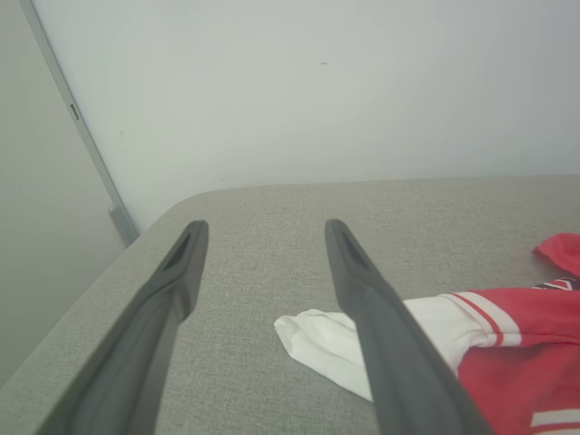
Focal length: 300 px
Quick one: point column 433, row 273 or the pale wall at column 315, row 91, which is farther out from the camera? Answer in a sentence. My answer is the pale wall at column 315, row 91.
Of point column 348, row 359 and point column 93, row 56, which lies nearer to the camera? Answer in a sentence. Point column 348, row 359 is the nearer one.
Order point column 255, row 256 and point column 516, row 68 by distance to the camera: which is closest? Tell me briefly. Going with point column 255, row 256.
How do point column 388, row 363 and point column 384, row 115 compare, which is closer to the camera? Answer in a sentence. It's point column 388, row 363.
